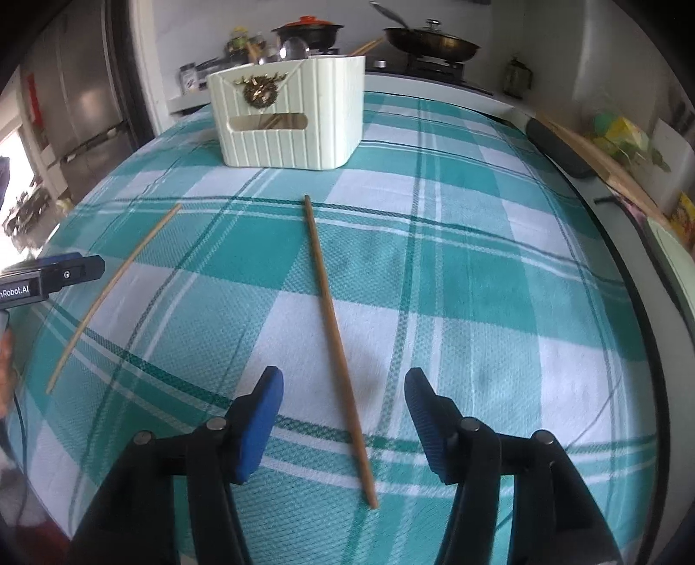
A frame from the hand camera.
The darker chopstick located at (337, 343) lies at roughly 5.9 inches from the camera.
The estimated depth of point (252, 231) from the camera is 8.1 inches.
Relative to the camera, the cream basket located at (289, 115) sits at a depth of 8.6 inches.
